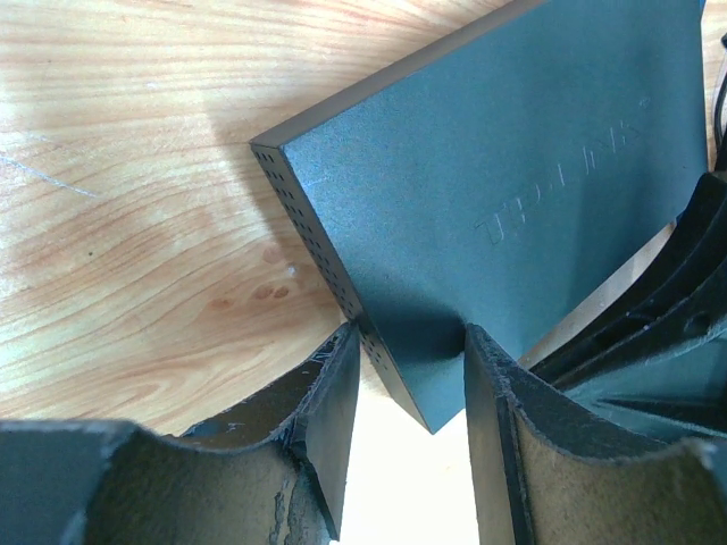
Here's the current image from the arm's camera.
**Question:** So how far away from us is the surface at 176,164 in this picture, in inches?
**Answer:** 4.8

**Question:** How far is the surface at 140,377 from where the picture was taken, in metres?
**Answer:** 0.131

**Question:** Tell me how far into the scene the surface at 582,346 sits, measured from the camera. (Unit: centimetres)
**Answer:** 17.4

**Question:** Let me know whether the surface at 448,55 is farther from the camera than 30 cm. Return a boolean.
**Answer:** false

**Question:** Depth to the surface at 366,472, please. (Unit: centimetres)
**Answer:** 17.7

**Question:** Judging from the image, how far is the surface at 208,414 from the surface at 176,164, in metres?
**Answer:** 0.069

